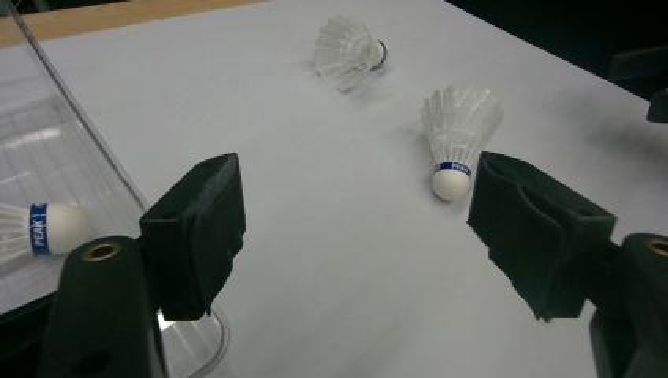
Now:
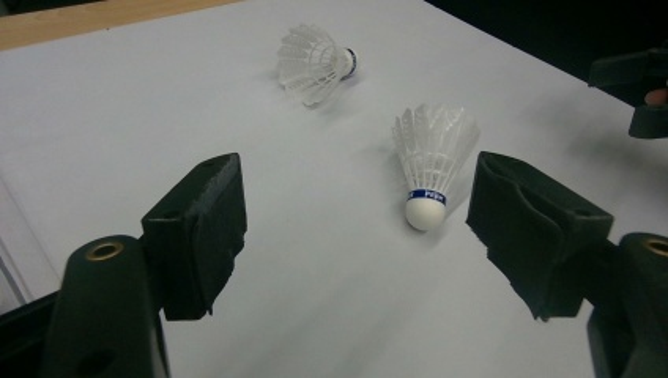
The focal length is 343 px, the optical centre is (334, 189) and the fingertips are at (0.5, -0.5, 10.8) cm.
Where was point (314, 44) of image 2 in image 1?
[348, 35]
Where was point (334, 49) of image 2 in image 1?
[368, 39]
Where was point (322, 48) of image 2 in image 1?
[355, 39]
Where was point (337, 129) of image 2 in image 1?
[368, 113]
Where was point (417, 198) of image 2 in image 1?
[445, 170]
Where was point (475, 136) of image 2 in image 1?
[498, 116]
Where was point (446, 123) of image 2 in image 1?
[472, 103]
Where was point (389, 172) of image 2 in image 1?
[417, 151]
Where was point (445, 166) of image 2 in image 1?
[470, 141]
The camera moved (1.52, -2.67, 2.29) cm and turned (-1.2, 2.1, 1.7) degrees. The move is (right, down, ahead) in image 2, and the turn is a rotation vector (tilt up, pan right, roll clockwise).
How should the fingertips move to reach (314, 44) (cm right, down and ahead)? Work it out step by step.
Match in image 1: (348, 35)
Lens distortion: small
With the camera's turn undone = (348, 35) rotated by (1.2, -2.1, -1.7) degrees = (331, 26)
Disparity in y = 26 - 44 = -18 px
Pixels from centre = 26 - 189 = -163 px
Depth = (focal length * move down - pixels from centre * move ahead) / disparity = (343 * (-2.67) - (-163) * 2.29) / (-18) = (-915.81 - (-373.27)) / (-18) = -542.54 / (-18) = 30.1 cm
Right of the camera = (x - centre x) * depth / focal length = (314 - 334) * 30.1 / 343 = -1.8 cm
Down from the camera = (y - centre y) * depth / focal length = (44 - 189) * 30.1 / 343 = -12.7 cm
From the fingertips = (right, down, depth) - fingertips = (-1.8, -12.7, 30.1) - (0.5, -0.5, 10.8) = (-2.3, -12.2, 19.3) cm
Between the fingers? no
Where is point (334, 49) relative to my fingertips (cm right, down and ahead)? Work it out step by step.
Match in image 1: (368, 39)
Lens distortion: small
With the camera's turn undone = (368, 39) rotated by (1.2, -2.1, -1.7) degrees = (351, 30)
Disparity in y = 30 - 49 = -19 px
Pixels from centre = 30 - 189 = -159 px
Depth = (focal length * move down - pixels from centre * move ahead) / disparity = (343 * (-2.67) - (-159) * 2.29) / (-19) = (-915.81 - (-364.11)) / (-19) = -551.7 / (-19) = 29.0 cm
Right of the camera = (x - centre x) * depth / focal length = (334 - 334) * 29.0 / 343 = 0.0 cm
Down from the camera = (y - centre y) * depth / focal length = (49 - 189) * 29.0 / 343 = -11.8 cm
From the fingertips = (right, down, depth) - fingertips = (0.0, -11.8, 29.0) - (0.5, -0.5, 10.8) = (-0.5, -11.3, 18.2) cm
Between the fingers? no
